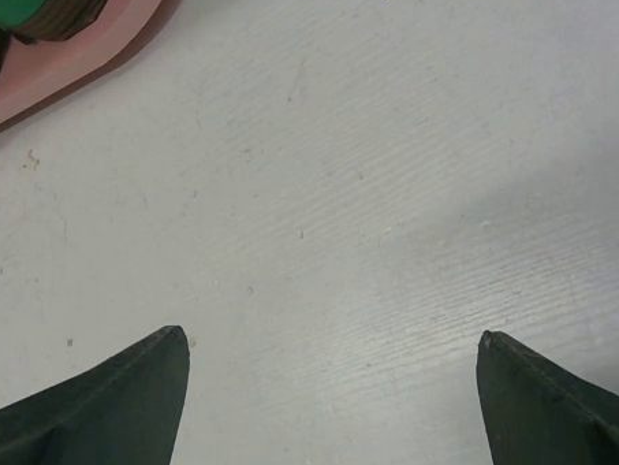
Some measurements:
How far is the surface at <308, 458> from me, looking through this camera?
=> 10 inches.
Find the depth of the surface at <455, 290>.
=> 9 inches.
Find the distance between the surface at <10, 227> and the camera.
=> 16 inches.
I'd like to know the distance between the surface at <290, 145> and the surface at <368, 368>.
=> 4 inches.
